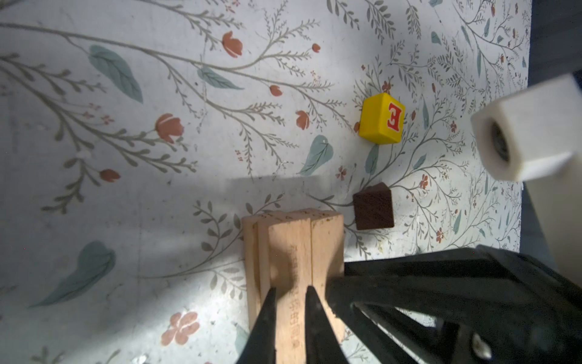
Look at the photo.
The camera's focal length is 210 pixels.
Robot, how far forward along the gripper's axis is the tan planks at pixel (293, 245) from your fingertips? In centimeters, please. Roughly 1.7 centimeters.
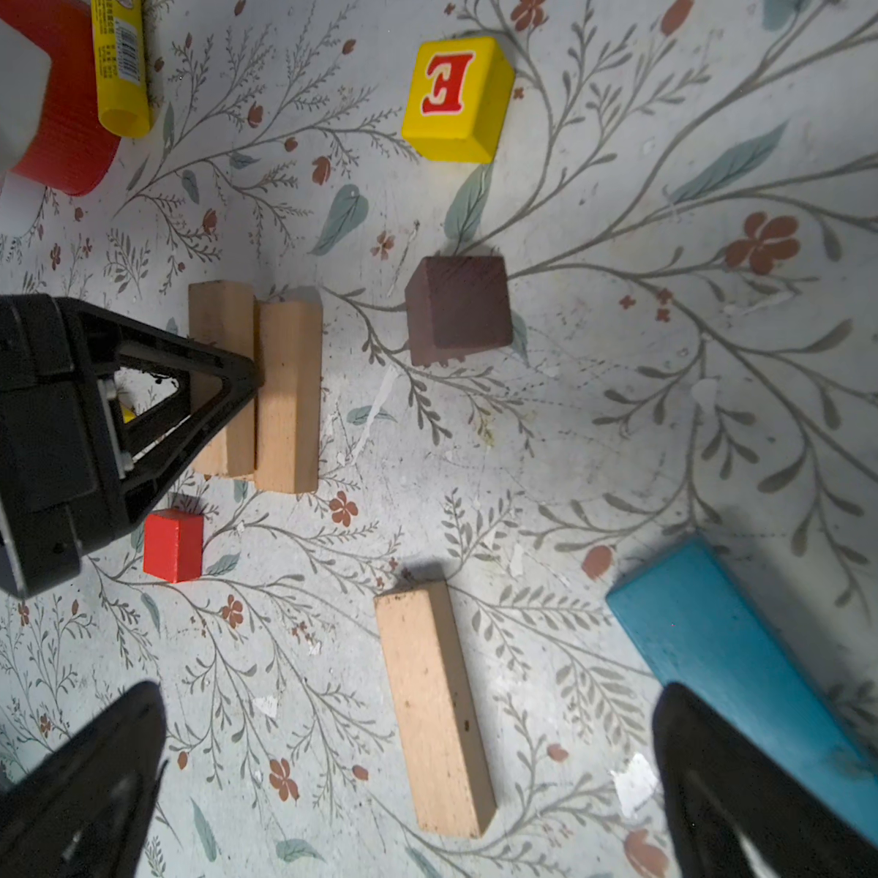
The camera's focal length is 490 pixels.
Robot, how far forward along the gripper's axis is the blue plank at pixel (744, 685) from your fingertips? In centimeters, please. Roughly 1.9 centimeters.
